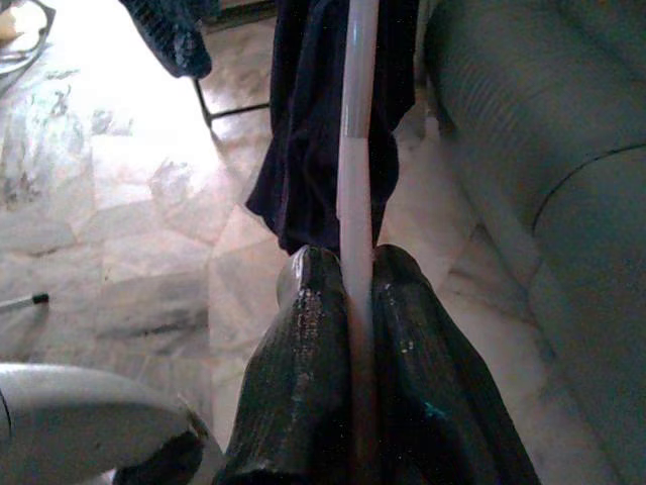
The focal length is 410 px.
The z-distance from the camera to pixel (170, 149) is 117.9 cm.
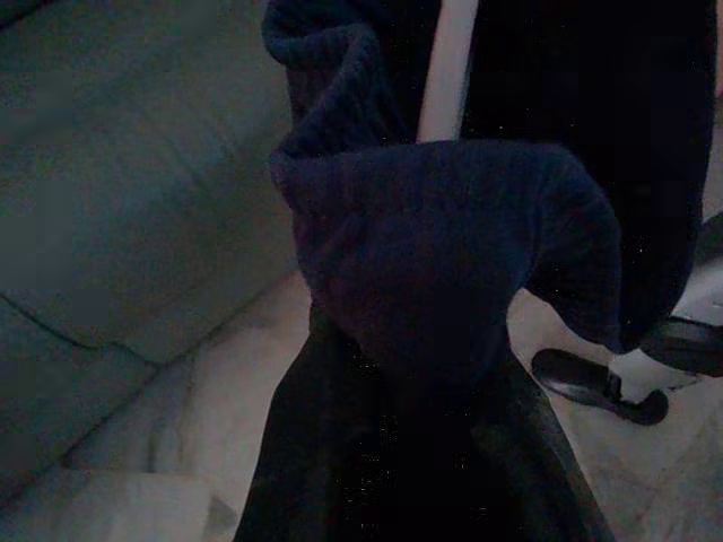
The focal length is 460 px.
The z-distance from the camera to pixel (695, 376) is 46.4 cm.
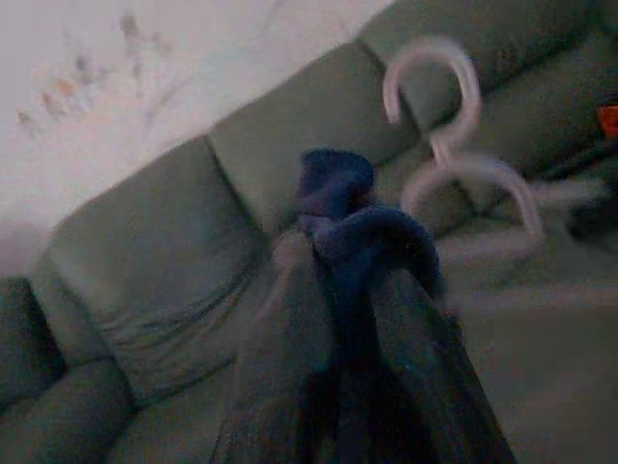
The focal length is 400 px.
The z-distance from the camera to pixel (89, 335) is 95.8 cm.
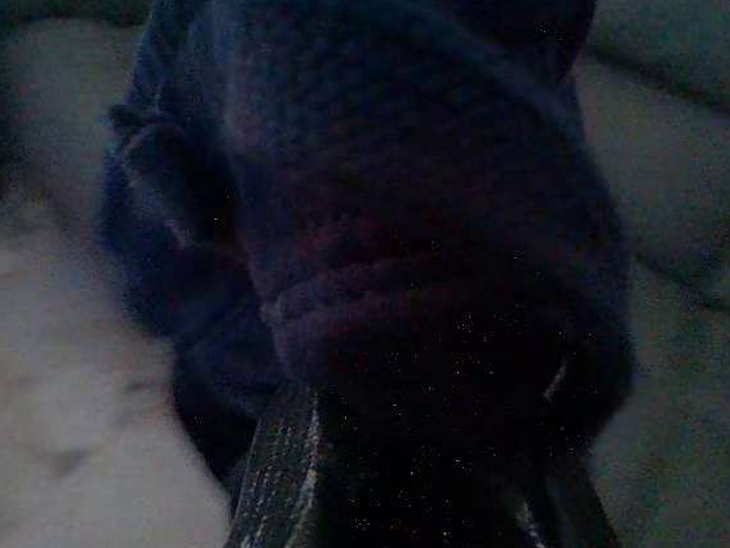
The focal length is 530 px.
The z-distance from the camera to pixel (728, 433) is 48.3 cm.
